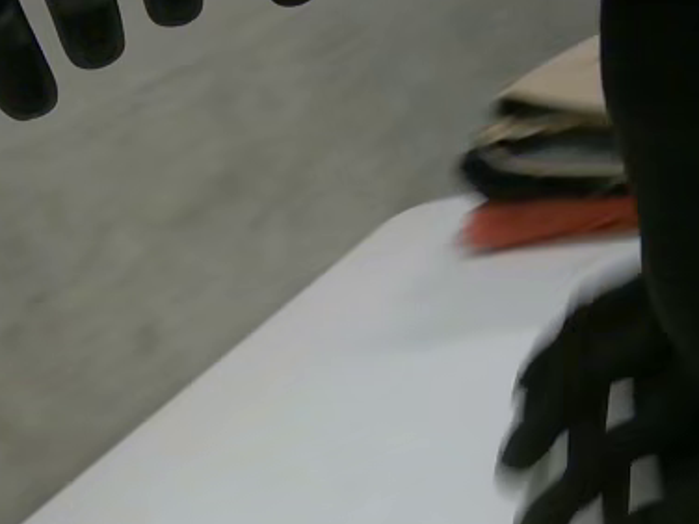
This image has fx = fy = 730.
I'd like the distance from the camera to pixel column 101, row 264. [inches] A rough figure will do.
29 inches
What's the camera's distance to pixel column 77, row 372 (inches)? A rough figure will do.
28 inches
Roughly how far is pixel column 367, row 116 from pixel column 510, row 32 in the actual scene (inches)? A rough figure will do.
17 inches
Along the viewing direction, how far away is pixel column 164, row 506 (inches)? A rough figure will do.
22 inches
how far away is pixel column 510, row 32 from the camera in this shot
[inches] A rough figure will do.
51 inches
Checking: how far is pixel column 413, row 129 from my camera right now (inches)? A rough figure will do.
43 inches
